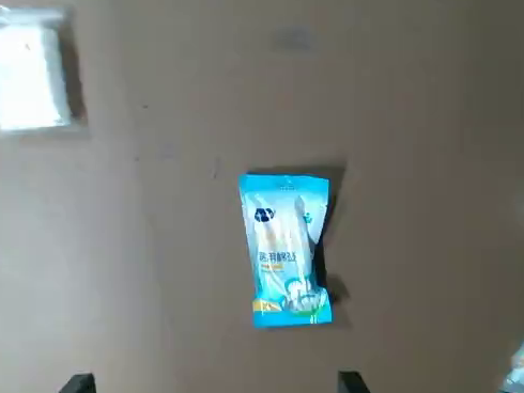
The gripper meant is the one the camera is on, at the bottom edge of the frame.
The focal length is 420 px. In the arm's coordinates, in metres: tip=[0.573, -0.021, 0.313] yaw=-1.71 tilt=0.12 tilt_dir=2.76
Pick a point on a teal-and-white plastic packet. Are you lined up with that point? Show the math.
Teal-and-white plastic packet: pixel (282, 207)
Where the gripper would land: (243, 218)
Gap right in the image ≈ 0.042 m
Gap up in the image ≈ 0.013 m
Image right, in the arm's axes = (cos(yaw), sin(yaw)) = (cos(-1.71), sin(-1.71)) = (-0.139, -0.990)
Image up, in the arm's axes = (-sin(yaw), cos(yaw)) = (0.990, -0.139)
Move = gap right × image right + gap up × image up = 0.042 × (-0.139, -0.990) + 0.013 × (0.990, -0.139) = (0.007, -0.043) m
New position = tip + move = (0.573, -0.021) + (0.007, -0.043) = (0.580, -0.064) m
Length of the move = √(0.007² + (-0.043)²) = 0.044 m
Lined up (within 0.02 m)? 0.044 ≥ 0.02, so no
